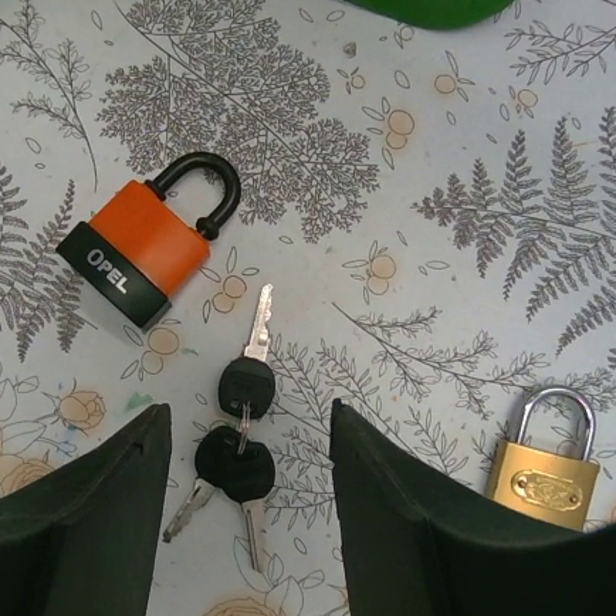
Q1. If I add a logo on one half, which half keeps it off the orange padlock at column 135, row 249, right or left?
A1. Right

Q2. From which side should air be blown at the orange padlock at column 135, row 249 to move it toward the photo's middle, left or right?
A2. Left

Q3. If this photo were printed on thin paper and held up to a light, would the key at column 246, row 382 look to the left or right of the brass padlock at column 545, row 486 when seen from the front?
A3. Left

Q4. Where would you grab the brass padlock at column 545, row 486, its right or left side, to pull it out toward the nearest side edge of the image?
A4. Right

